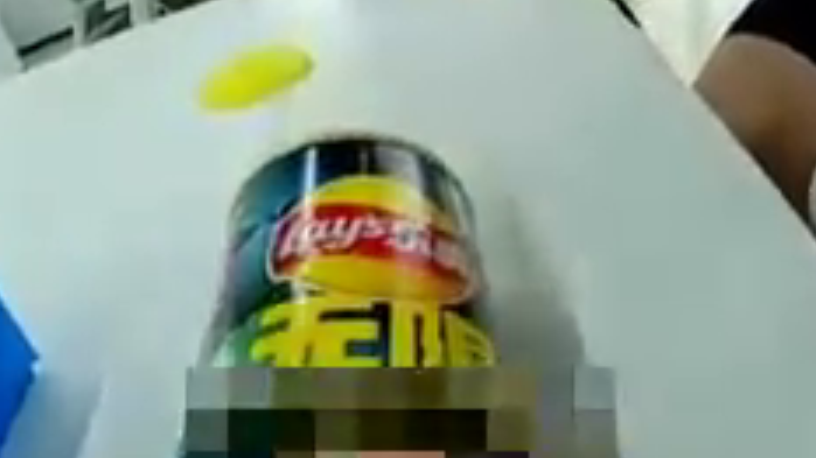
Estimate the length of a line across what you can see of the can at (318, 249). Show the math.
Physical size ≈ 5.2 cm
Edges: (229, 249), (478, 249)
Apparent size = 478 − 229 = 249 px
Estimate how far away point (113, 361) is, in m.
0.245
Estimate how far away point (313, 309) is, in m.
0.122
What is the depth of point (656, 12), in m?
2.224
